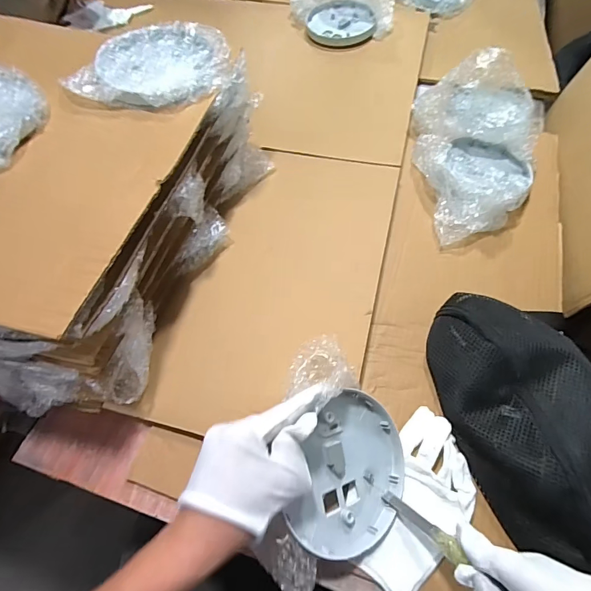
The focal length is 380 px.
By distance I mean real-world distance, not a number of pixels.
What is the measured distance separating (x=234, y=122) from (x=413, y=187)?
0.274m

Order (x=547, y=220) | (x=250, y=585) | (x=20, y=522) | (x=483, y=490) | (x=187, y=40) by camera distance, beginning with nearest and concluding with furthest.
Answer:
(x=483, y=490) → (x=250, y=585) → (x=187, y=40) → (x=547, y=220) → (x=20, y=522)

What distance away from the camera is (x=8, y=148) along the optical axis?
0.363 m

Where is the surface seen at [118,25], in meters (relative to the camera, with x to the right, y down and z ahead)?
(-0.347, -0.530, 0.737)

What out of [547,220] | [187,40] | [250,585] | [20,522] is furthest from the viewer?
[20,522]

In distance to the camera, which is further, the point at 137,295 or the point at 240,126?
the point at 240,126

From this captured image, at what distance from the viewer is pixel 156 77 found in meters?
0.419

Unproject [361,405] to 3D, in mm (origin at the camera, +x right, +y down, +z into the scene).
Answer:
(66, 109, 374)

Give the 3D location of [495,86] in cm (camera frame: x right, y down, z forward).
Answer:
(28.2, -29.4, 52.9)

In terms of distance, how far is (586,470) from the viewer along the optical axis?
0.308 m

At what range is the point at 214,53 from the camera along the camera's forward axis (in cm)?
43.8

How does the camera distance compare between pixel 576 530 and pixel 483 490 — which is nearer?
pixel 576 530

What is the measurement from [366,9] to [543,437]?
30.75 inches

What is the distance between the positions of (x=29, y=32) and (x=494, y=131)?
64.4cm

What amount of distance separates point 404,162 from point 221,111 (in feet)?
0.981

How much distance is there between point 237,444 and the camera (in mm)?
278

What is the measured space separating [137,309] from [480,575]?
1.142 ft

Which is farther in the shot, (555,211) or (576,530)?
(555,211)

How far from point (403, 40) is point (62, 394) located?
782 mm

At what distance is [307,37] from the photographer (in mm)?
714

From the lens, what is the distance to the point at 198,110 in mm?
405

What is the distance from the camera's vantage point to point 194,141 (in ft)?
1.295

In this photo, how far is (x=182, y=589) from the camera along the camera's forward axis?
0.812 ft
